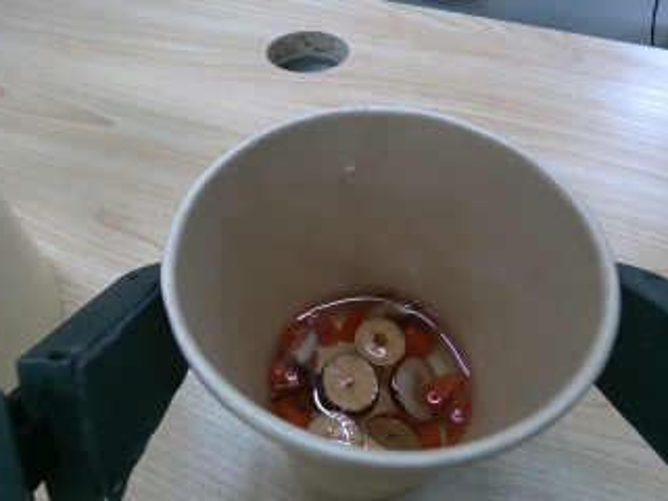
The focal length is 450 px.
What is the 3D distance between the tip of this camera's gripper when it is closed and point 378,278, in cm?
1.4

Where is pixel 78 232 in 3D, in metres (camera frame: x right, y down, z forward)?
(-0.104, -0.007, 0.185)

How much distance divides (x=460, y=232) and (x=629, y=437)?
9.0 cm

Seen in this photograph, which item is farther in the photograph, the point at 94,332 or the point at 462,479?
the point at 462,479

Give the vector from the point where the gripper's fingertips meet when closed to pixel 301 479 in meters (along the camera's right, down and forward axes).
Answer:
(-0.021, 0.055, 0.014)

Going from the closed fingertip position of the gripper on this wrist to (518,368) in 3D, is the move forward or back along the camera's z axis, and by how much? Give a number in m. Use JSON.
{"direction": "back", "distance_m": 0.026}

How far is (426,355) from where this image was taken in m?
0.114

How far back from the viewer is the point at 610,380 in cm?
8.2

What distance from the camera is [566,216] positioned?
0.076 meters

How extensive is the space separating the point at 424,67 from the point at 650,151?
0.126 m

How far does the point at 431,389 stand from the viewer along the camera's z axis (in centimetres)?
10.9

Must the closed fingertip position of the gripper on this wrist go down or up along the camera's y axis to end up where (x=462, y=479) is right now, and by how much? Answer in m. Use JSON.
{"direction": "down", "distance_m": 0.055}

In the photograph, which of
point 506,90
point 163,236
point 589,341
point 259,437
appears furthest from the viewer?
point 506,90

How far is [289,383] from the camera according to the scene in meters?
0.111

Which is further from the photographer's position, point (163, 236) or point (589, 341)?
point (163, 236)

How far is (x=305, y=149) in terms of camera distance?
10.0 cm

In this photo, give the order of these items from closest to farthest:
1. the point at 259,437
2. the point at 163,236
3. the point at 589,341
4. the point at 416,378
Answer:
1. the point at 589,341
2. the point at 416,378
3. the point at 259,437
4. the point at 163,236

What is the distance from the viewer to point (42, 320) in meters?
0.145

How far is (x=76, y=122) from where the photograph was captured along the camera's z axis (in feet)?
0.761

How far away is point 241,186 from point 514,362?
0.063 metres

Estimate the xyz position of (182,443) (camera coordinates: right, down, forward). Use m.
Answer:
(-0.044, 0.056, 0.132)

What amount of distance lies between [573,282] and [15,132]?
0.259 metres

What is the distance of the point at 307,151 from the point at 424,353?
2.28 inches

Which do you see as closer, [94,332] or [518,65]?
[94,332]

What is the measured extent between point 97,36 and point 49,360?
298 mm

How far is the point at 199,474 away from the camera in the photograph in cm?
12.7

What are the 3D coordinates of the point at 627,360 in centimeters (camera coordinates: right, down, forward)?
(5.1, 1.9, 7.8)
